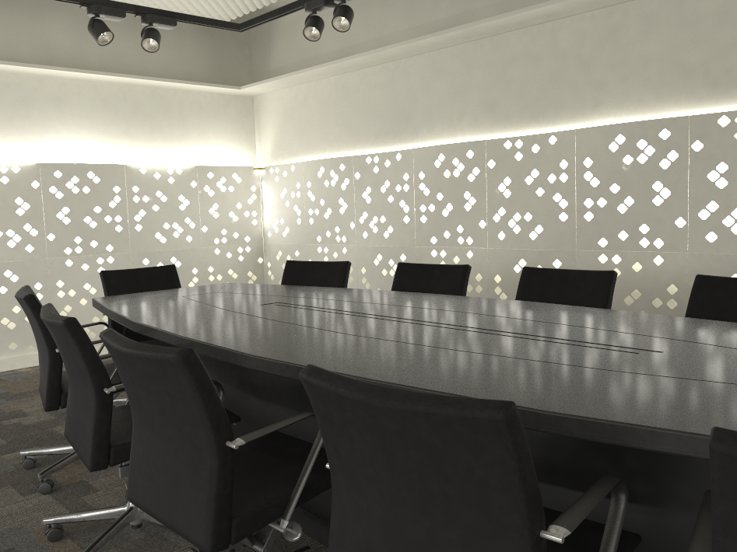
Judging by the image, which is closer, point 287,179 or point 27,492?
point 27,492

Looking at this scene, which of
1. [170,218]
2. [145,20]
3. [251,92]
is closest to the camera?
[145,20]

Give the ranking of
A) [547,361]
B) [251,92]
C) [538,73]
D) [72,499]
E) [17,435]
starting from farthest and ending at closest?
1. [251,92]
2. [538,73]
3. [17,435]
4. [72,499]
5. [547,361]

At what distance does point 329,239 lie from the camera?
5.32 meters

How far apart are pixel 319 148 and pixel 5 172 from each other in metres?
2.22

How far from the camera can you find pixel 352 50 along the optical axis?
16.4 feet

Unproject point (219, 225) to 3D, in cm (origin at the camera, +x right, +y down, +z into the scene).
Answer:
(-122, -41, 564)

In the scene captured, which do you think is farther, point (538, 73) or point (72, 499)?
point (538, 73)

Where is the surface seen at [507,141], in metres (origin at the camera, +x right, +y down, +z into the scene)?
(0.82, -0.80, 4.12)

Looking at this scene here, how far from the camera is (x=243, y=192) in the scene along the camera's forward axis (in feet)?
18.9

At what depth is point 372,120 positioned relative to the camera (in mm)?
4932

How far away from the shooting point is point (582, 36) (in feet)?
12.2

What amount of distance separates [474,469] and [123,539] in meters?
1.61

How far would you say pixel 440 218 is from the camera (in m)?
4.47

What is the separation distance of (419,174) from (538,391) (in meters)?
3.42

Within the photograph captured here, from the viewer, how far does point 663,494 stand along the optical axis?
1.41 metres

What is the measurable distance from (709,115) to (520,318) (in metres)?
1.73

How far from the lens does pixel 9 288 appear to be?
15.0ft

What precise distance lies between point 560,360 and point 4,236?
13.4 feet

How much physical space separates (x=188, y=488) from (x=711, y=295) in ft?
5.97

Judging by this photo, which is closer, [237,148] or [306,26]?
[306,26]

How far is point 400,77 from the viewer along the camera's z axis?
4695 millimetres

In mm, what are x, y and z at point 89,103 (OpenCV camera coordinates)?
(-2033, -1260, 5009)
